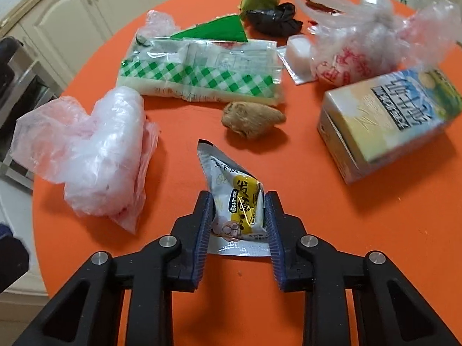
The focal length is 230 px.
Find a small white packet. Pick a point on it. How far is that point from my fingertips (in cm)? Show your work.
Where the fingertips would meet: pixel (238, 204), depth ~ 12.9 cm
Small white packet: pixel (239, 232), depth ~ 11.4 cm
Forward = object depth - fingertip depth = 11.4 - 12.9 = -1.5 cm
Right of the fingertips ~ 0.0 cm
Down from the fingertips ~ 1.1 cm
Straight-line distance = sqrt(forward**2 + right**2 + down**2) = sqrt((-1.5)**2 + 0.0**2 + 1.1**2) = 1.9 cm
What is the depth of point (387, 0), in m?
0.112
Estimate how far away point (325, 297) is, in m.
0.051
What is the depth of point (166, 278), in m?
0.063
